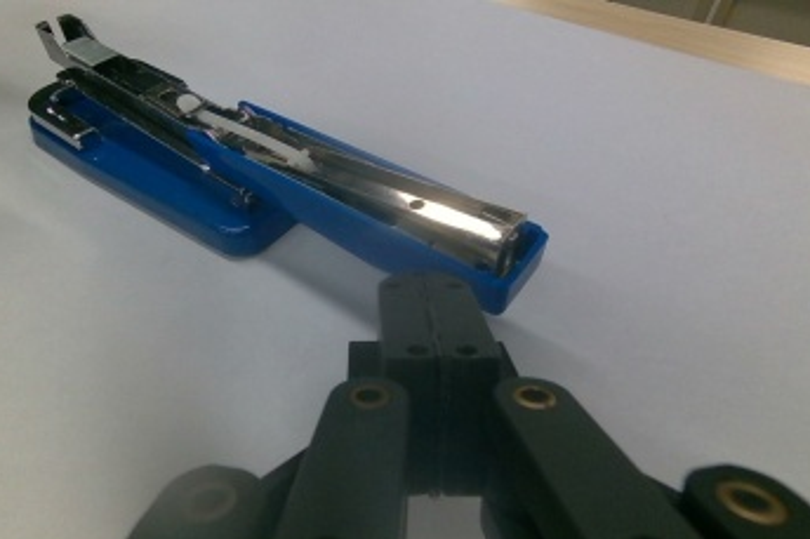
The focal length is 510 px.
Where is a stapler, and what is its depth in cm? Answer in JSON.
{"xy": [229, 170], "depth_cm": 16.2}
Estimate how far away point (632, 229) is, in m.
0.17
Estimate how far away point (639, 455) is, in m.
0.12
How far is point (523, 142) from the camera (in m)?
0.21
